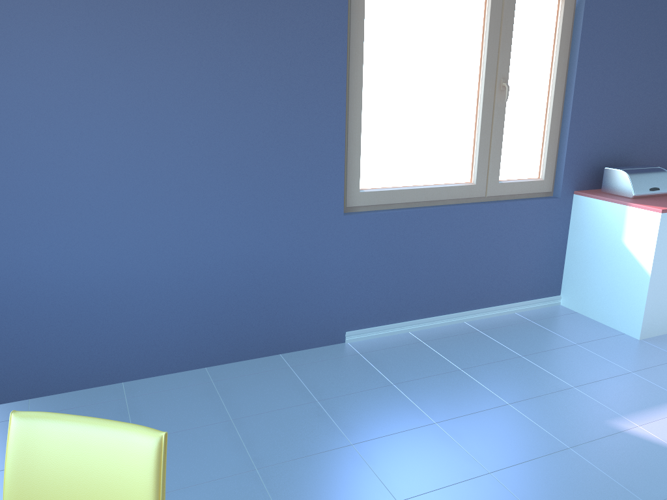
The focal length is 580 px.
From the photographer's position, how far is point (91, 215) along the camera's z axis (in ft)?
8.07

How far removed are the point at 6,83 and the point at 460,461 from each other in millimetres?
2251

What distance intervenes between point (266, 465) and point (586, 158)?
2.67m

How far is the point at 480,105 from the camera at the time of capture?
3199mm

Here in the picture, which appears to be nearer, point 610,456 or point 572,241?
point 610,456

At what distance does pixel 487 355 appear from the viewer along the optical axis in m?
3.04

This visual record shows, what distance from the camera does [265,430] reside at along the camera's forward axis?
2347 millimetres

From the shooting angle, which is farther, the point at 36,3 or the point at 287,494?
the point at 36,3

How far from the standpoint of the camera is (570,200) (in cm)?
359

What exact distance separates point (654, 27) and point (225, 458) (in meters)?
3.45

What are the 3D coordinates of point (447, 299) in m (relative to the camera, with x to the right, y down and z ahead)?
(0.67, 0.29, 3.39)

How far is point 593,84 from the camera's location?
3428 mm

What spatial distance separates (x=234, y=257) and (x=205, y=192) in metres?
0.35

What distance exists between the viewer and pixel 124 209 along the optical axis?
251 cm

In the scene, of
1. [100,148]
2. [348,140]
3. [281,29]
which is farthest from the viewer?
[348,140]

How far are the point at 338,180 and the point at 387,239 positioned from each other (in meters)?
0.45

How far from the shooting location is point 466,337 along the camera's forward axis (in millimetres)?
3257

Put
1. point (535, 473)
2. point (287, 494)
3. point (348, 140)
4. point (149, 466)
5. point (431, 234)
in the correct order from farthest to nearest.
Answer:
1. point (431, 234)
2. point (348, 140)
3. point (535, 473)
4. point (287, 494)
5. point (149, 466)

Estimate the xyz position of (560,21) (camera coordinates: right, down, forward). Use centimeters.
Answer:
(129, -130, 327)

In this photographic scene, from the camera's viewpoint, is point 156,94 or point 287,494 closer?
point 287,494

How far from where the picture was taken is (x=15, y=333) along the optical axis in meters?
2.46

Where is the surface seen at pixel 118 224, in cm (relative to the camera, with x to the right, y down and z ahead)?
(-94, -11, 252)

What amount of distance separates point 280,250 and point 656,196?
7.53 feet
